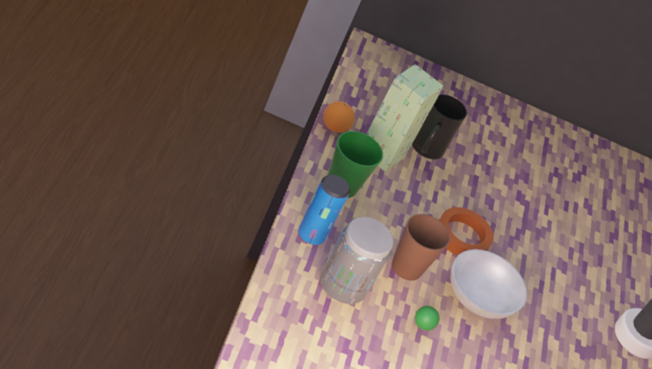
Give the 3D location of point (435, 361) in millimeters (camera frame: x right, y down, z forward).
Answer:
(185, 299, 1868)

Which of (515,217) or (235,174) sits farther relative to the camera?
(235,174)

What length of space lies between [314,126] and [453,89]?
1.293 ft

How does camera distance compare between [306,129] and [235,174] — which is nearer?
[306,129]

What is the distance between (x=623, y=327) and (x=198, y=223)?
1.350 metres

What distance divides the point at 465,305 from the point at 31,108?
165.1cm

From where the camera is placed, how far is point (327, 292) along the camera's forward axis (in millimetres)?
1881

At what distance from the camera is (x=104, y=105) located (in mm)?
3227

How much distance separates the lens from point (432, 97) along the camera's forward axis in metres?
2.063

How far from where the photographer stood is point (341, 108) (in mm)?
2153

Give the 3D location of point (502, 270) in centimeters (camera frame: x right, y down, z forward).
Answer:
(32.3, 15.7, 203.1)

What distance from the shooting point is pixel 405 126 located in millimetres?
2077

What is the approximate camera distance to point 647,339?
202.7 cm

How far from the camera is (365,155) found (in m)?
2.071

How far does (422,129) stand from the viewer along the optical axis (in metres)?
2.202

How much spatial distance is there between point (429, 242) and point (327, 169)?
0.256 meters

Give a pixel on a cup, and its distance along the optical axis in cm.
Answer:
(420,246), 189.9 cm

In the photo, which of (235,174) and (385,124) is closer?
(385,124)
